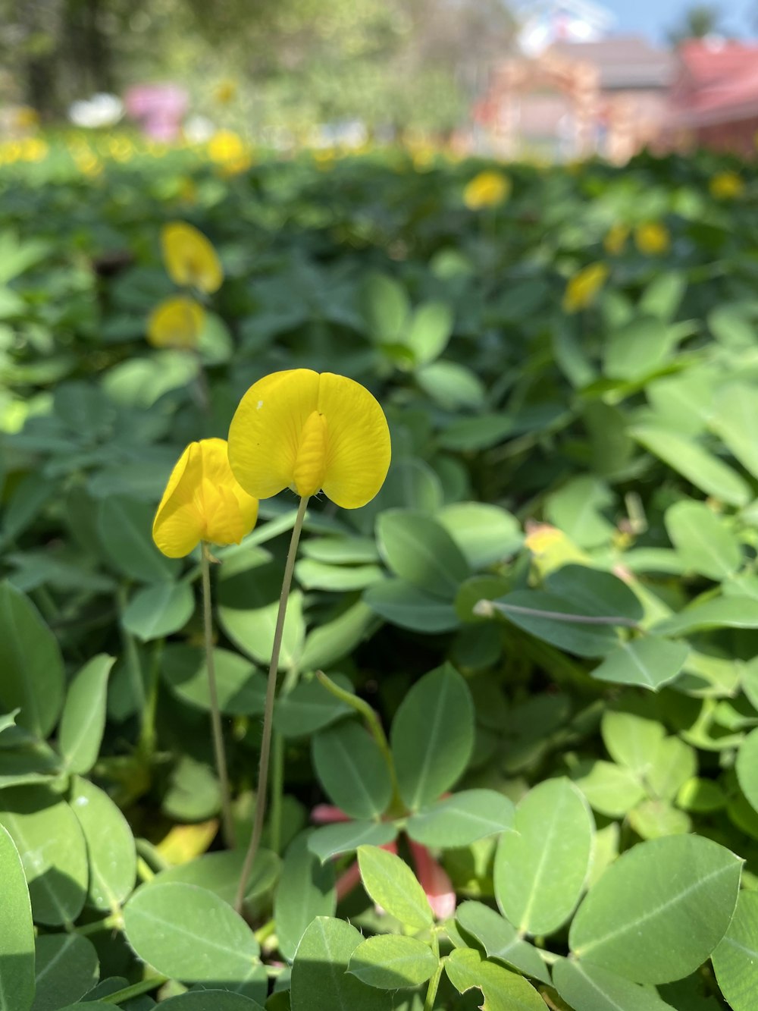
the green leaf at pixel (658, 908) to the thin flower stem at pixel (271, 708) straight line (centimeters): 5.3
the green leaf at pixel (658, 908) width, estimated (centimeters): 1.6
the green leaf at pixel (658, 908) range from camera (centimeters): 14.0
